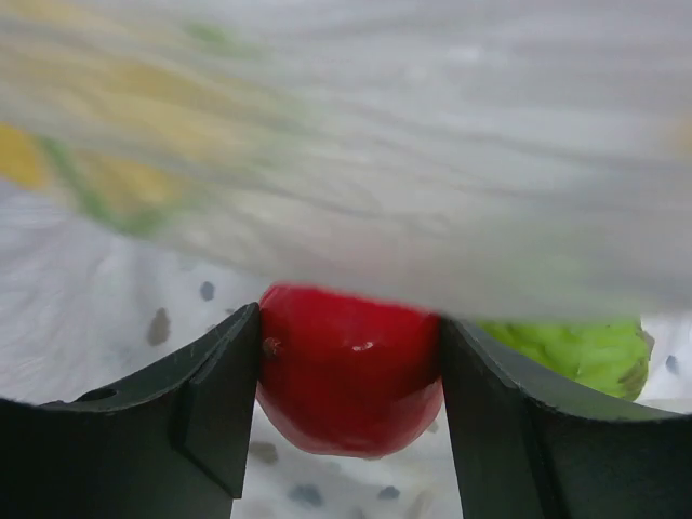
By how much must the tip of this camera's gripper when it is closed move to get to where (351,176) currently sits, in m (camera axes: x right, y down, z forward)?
(0.000, -0.066, 0.080)

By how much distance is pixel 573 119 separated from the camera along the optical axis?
0.786ft

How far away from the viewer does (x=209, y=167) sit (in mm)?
225

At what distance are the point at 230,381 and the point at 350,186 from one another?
145 millimetres

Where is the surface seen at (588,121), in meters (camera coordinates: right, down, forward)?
(0.133, -0.082, 0.240)

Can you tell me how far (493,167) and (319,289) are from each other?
5.78 inches

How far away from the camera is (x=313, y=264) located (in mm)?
224

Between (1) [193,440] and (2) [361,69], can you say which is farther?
(2) [361,69]

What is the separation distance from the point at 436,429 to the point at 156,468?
0.18 m

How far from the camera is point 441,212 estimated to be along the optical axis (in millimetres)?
230

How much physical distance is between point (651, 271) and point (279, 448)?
223mm

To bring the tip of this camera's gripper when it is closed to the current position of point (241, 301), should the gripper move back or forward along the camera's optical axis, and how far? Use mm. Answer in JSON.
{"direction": "forward", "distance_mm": 71}

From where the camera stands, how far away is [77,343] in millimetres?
214

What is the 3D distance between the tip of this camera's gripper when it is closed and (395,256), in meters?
0.08

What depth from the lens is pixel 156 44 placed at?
0.751 ft

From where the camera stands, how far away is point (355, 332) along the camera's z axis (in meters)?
0.12

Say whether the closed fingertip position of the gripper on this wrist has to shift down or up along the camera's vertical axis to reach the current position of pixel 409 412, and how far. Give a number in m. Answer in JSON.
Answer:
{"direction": "down", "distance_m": 0.027}

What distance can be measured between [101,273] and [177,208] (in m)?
0.05

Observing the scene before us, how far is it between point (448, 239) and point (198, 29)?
7.02 inches

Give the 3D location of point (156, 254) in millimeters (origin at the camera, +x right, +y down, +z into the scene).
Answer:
(-103, -6, 220)

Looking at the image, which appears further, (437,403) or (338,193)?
(338,193)

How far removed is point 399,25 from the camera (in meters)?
0.24

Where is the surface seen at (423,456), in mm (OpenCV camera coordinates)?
(36, 99, 219)

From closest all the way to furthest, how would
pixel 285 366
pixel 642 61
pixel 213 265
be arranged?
1. pixel 285 366
2. pixel 213 265
3. pixel 642 61

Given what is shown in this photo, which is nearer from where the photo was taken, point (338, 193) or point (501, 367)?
point (501, 367)

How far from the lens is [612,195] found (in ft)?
0.78

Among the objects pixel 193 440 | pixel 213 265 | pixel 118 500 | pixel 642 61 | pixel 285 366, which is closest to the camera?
pixel 118 500
